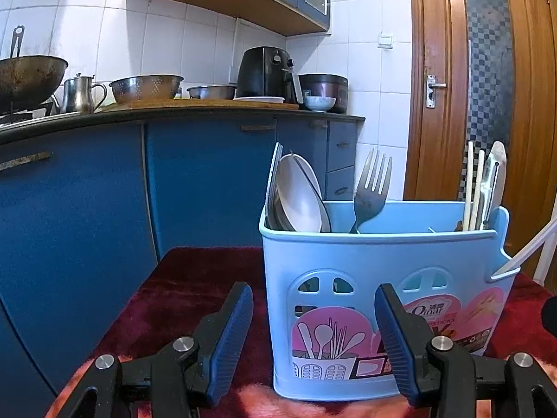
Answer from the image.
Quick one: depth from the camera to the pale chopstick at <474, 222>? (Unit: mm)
211
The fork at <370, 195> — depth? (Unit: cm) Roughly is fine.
20
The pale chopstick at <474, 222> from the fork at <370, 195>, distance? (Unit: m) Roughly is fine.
0.09
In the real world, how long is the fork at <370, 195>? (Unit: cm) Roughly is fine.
5
